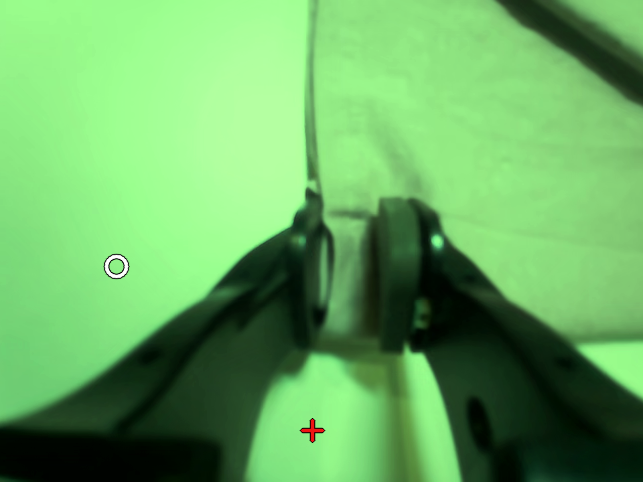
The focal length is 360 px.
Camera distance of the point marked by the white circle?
105 mm.
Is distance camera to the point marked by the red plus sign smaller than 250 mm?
Yes.
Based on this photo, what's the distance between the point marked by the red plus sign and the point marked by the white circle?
72 mm.
